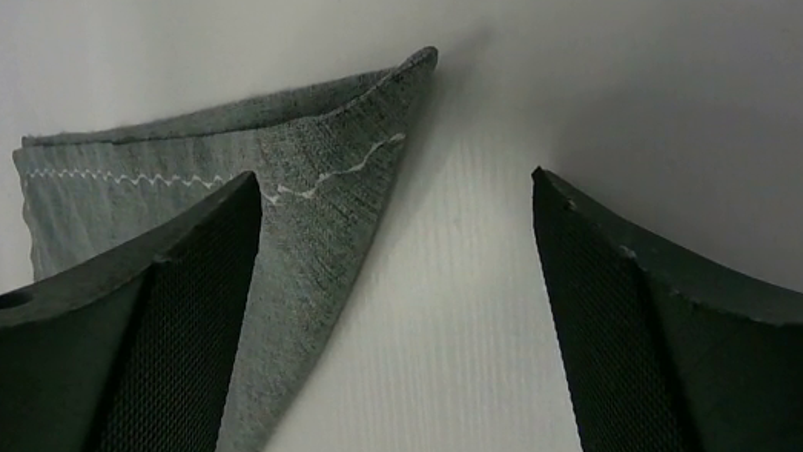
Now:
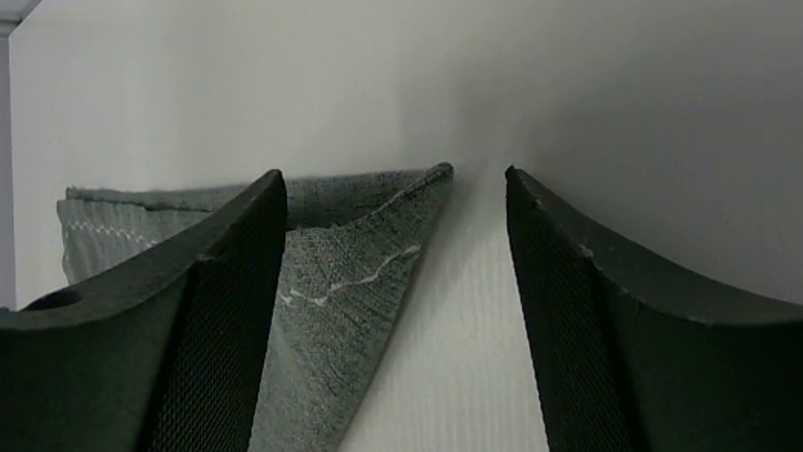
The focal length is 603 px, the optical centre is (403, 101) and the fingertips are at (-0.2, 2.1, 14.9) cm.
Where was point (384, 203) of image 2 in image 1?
[372, 86]
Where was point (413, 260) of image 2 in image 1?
[398, 149]
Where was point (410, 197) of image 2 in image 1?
[397, 79]
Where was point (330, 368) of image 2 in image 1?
[319, 262]
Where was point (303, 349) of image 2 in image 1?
[290, 248]
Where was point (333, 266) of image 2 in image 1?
[322, 155]
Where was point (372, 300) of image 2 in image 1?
[359, 190]
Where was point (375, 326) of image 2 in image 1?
[362, 217]
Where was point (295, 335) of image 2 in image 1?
[282, 235]
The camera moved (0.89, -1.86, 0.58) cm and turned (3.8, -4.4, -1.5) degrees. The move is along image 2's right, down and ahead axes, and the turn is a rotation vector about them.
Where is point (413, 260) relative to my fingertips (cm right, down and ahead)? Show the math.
In image 1: (398, 149)
Lens distortion: small
With the camera's turn undone = (398, 149) rotated by (-3.8, 4.4, 1.5) degrees = (443, 190)
Parallax in y = 190 - 260 = -70 px
Pixels from centre = 190 - 101 = 89 px
Depth = (focal length * move down - pixels from centre * move ahead) / parallax = (603 * (-1.86) - 89 * 0.58) / (-70) = (-1121.58 - 51.62) / (-70) = -1173.2 / (-70) = 16.8 cm
Right of the camera = (x - centre x) * depth / focal length = (413 - 403) * 16.8 / 603 = 0.3 cm
Down from the camera = (y - centre y) * depth / focal length = (260 - 101) * 16.8 / 603 = 4.4 cm
Offset = (right, down, depth) - fingertips = (0.3, 4.4, 16.8) - (-0.2, 2.1, 14.9) = (0.5, 2.3, 1.9) cm
Between the fingers? no
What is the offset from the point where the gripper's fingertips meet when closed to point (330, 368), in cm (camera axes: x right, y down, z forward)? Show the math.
In image 1: (319, 262)
Lens distortion: small
With the camera's turn undone = (319, 262) rotated by (-3.8, 4.4, 1.5) degrees = (360, 303)
Parallax in y = 303 - 368 = -65 px
Pixels from centre = 303 - 101 = 202 px
Depth = (focal length * move down - pixels from centre * move ahead) / parallax = (603 * (-1.86) - 202 * 0.58) / (-65) = (-1121.58 - 117.16) / (-65) = -1238.74 / (-65) = 19.1 cm
Right of the camera = (x - centre x) * depth / focal length = (330 - 403) * 19.1 / 603 = -2.3 cm
Down from the camera = (y - centre y) * depth / focal length = (368 - 101) * 19.1 / 603 = 8.5 cm
Offset = (right, down, depth) - fingertips = (-2.3, 8.5, 19.1) - (-0.2, 2.1, 14.9) = (-2.1, 6.4, 4.2) cm
Between the fingers? no
